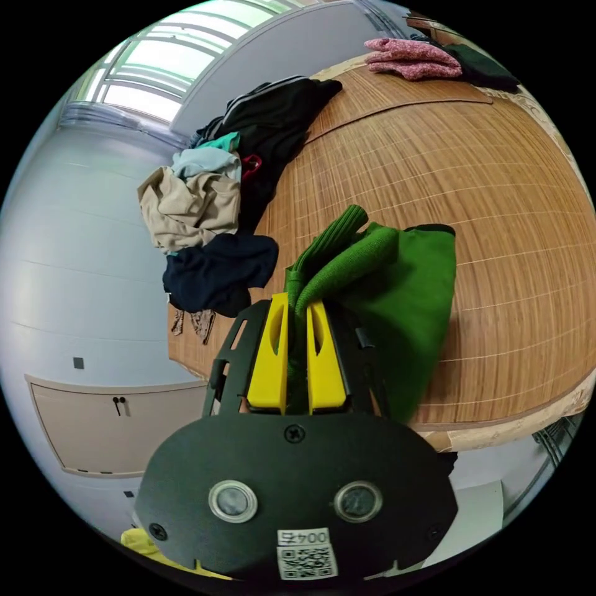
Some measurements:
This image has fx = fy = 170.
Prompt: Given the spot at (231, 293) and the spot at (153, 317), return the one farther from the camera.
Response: The spot at (153, 317).

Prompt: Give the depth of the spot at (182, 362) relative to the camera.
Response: Around 79.2 centimeters.

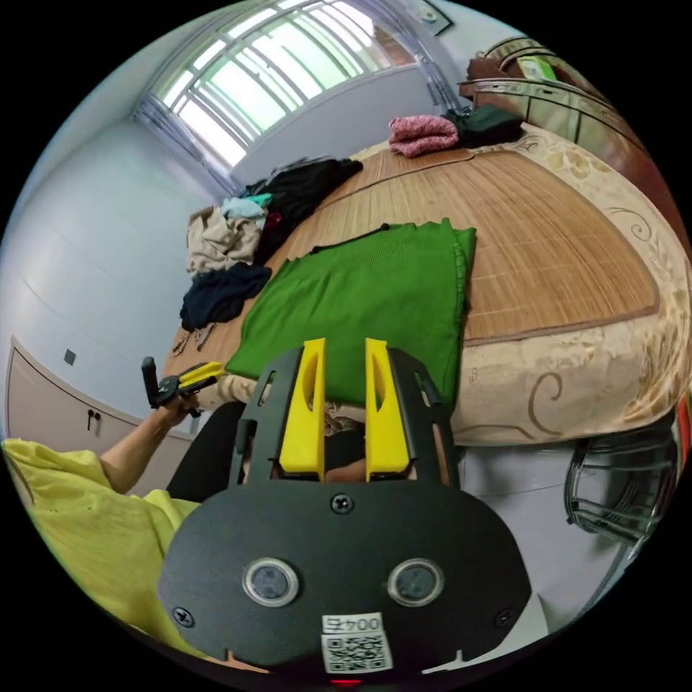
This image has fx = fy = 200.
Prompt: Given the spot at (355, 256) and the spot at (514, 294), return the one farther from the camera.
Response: The spot at (355, 256).

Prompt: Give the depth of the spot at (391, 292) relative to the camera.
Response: Around 30.7 centimeters.

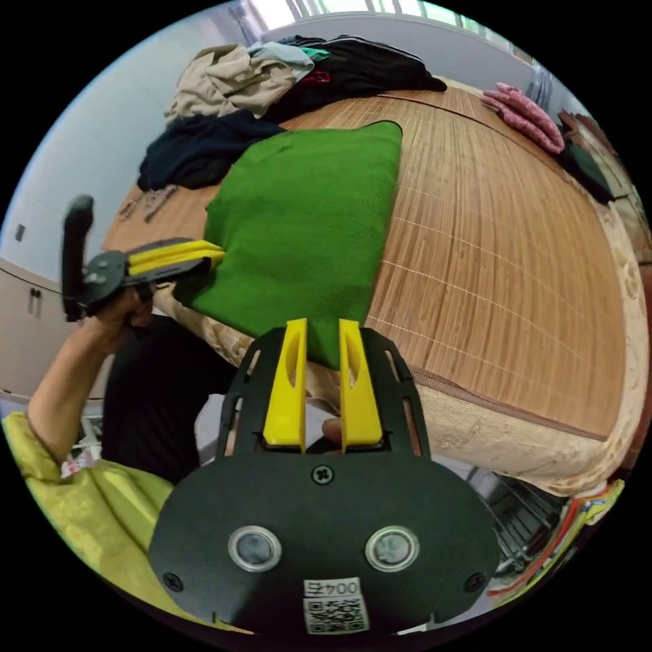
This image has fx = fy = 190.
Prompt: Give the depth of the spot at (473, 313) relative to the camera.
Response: Around 17.6 centimeters.

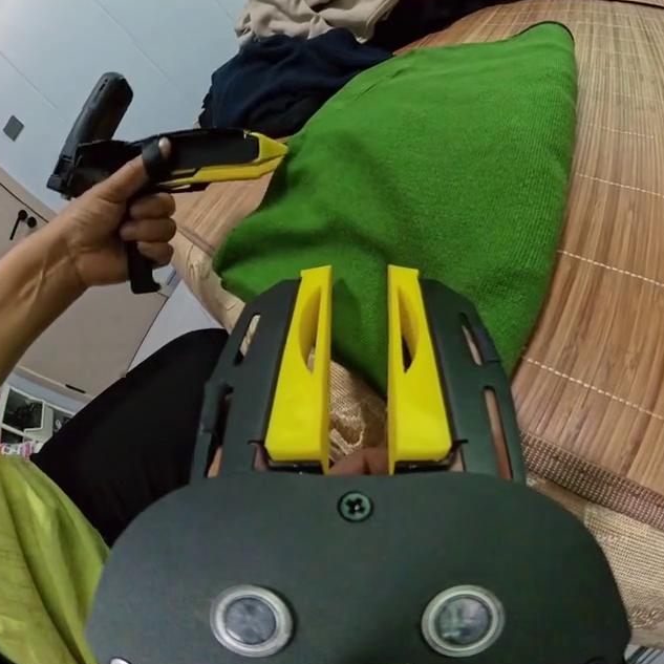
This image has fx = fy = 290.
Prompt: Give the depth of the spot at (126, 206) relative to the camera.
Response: Around 17.4 centimeters.

